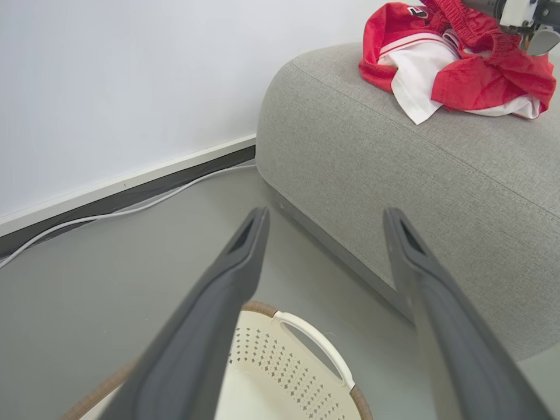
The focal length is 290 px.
<question>How far off is the light-grey upholstered seat at pixel (x=468, y=174) from whoever took this picture (centimeters)? Digits only.</question>
<answer>27.7</answer>
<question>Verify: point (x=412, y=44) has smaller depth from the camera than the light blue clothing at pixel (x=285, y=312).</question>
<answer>No light blue clothing visible.</answer>
<question>For this image, determine the depth of point (x=37, y=139). Report lengths in centimeters. Digits only.</question>
<answer>40.7</answer>
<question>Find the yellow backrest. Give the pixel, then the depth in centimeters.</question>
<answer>No yellow backrest in view.</answer>
